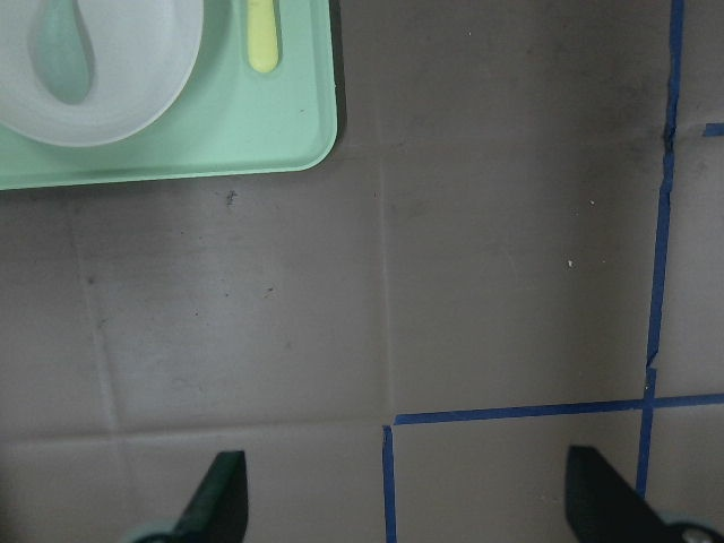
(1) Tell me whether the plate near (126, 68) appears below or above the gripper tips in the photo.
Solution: Above
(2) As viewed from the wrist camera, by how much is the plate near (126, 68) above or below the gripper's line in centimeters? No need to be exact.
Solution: Up 19 cm
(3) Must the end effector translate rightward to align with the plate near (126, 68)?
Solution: No
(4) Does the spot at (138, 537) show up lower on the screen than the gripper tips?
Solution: Yes
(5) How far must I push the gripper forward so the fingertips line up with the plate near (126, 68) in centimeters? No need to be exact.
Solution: 25 cm
